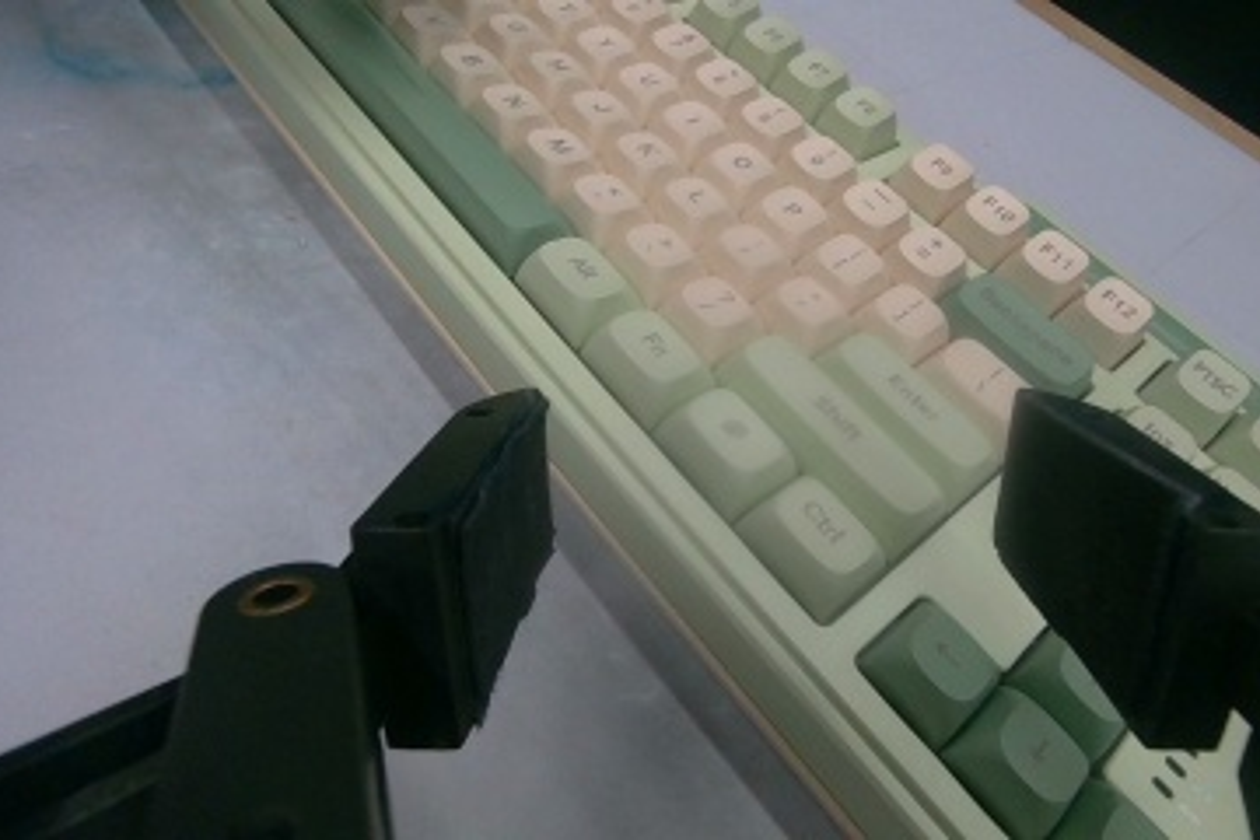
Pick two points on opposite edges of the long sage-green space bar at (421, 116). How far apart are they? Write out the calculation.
Actual size ≈ 1.6 cm
Edge pixels: (393, 142), (445, 95)
Size in the image = √((445 − 393)² + (142 − 95)²) = 70 px
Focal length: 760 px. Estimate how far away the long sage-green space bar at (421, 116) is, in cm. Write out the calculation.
Distance = focal length × actual size / size in the image = 760 × 1.6 / 70 = 17.4 cm
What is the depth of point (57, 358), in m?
0.144
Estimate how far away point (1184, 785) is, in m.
0.125
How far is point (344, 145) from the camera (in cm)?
17.3
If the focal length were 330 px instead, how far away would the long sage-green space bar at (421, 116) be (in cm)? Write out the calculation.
Distance = focal length × actual size / size in the image = 330 × 1.6 / 70 = 7.5 cm
